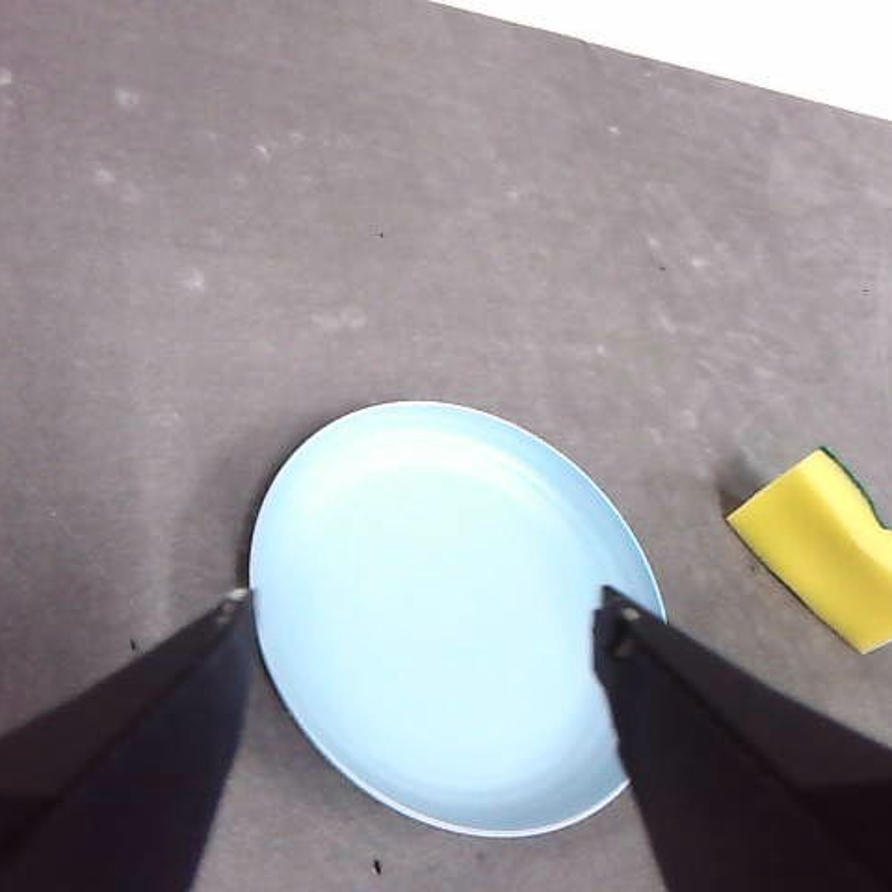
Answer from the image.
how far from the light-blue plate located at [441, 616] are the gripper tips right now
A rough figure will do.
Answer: 26 cm
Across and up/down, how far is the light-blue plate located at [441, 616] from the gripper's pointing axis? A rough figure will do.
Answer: 1 cm to the right; 14 cm down
